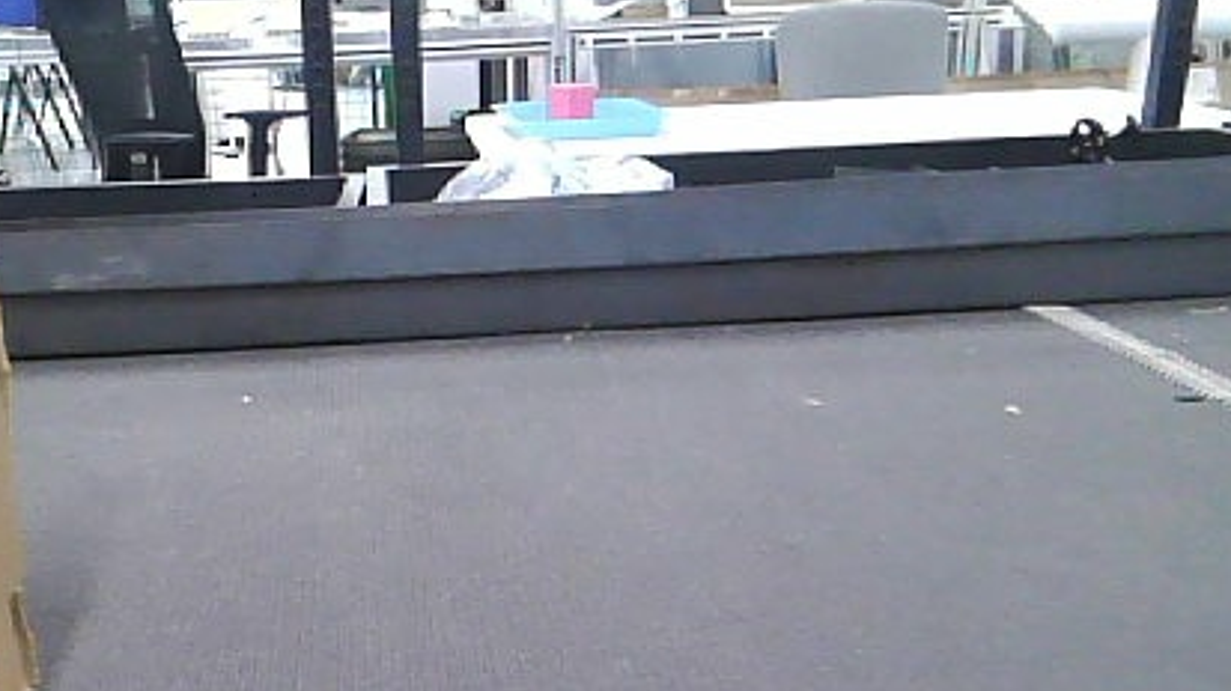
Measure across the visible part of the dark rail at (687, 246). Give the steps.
True size ~ 8.4 cm
Edges: (685, 191), (692, 322)
Apparent size = sqrt((692 - 685)**2 + (322 - 191)**2) = 131 px
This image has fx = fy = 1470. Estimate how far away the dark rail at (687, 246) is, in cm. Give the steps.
Distance from the camera = focal length * true size / apparent size = 1470 * 8.4 / 131 = 94.3 cm
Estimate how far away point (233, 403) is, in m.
0.839
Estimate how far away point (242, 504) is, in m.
0.682
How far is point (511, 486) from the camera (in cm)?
68.3
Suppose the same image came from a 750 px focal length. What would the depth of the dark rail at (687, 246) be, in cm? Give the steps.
Distance from the camera = focal length * true size / apparent size = 750 * 8.4 / 131 = 48.1 cm
